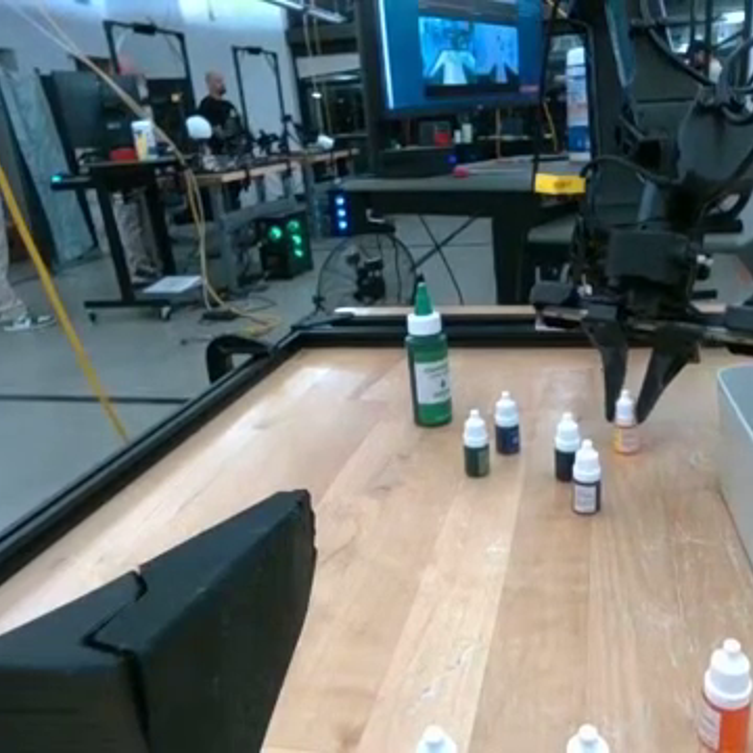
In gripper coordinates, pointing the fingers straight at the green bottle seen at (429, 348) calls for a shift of 4.8 centimetres to the left and 10.6 centimetres down.
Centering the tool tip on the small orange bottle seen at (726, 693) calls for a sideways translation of 8.7 centimetres to the right.
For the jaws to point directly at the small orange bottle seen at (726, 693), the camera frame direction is down.
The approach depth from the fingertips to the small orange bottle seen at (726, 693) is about 10.7 centimetres.
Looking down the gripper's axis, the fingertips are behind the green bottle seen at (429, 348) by 43.2 centimetres.
